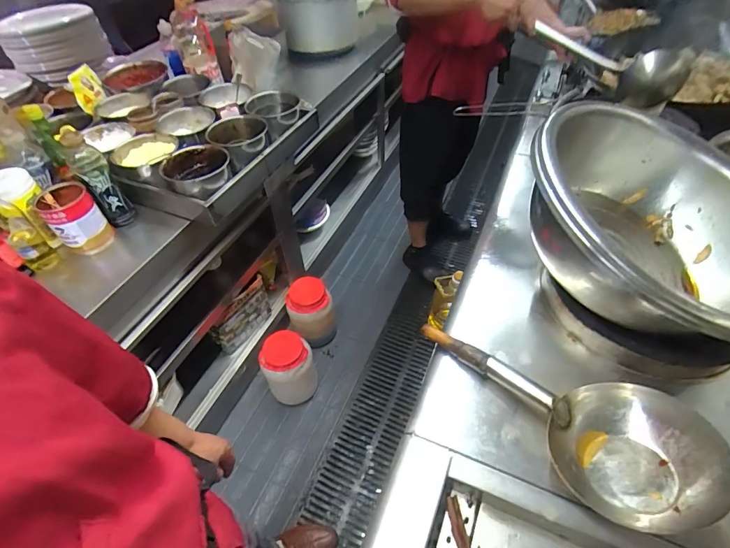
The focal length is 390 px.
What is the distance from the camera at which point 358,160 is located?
2.265 meters

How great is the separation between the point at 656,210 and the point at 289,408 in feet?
4.197

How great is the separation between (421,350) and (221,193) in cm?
108.0

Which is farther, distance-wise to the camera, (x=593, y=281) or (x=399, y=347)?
(x=399, y=347)

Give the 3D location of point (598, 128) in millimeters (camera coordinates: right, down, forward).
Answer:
(427, -265, 724)

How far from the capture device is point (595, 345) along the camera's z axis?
2.298 ft

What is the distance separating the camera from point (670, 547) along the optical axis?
0.515 metres

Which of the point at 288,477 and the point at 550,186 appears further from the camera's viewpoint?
the point at 288,477

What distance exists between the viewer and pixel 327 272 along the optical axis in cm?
197.8

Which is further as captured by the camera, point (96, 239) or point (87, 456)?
point (96, 239)

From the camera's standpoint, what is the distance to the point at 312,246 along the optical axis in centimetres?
174.7

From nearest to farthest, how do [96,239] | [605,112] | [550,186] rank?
[550,186], [605,112], [96,239]

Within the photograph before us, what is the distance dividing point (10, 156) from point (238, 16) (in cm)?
186.3

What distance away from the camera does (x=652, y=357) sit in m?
0.658

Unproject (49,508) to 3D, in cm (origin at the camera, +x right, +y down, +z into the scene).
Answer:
(-16.3, 12.1, 20.4)

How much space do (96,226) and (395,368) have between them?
1.147 m

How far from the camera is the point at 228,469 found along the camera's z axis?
0.678m

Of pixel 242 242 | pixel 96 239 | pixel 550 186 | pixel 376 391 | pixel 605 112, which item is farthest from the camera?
pixel 376 391

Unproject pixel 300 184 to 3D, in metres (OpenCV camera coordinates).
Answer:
(-0.249, -0.344, 1.527)

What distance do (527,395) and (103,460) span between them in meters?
0.557

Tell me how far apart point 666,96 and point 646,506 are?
94.5cm

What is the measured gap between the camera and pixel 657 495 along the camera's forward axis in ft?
1.704

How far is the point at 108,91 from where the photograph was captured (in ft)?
4.221
